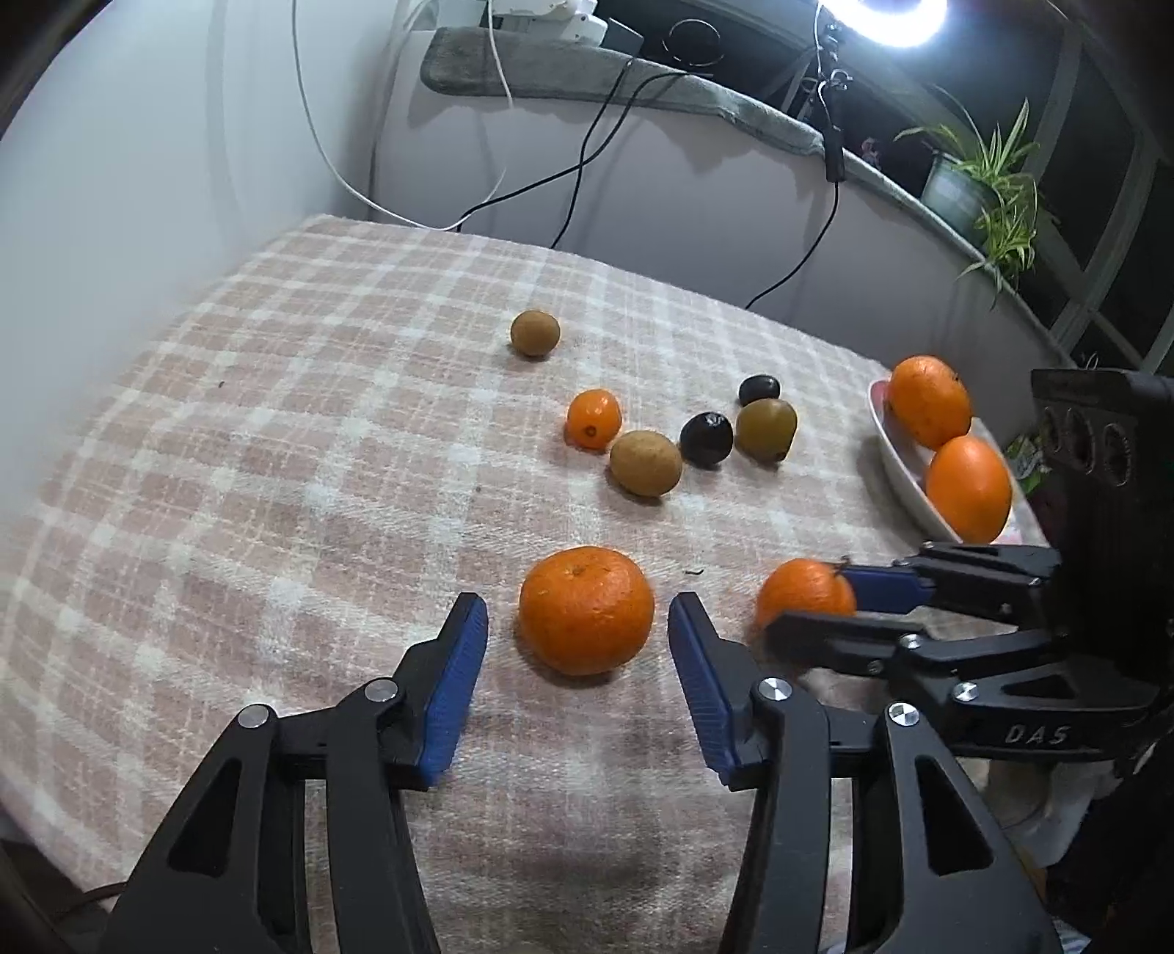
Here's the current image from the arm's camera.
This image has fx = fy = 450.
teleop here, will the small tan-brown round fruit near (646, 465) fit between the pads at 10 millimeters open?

No.

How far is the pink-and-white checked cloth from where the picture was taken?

Approximately 159 millimeters.

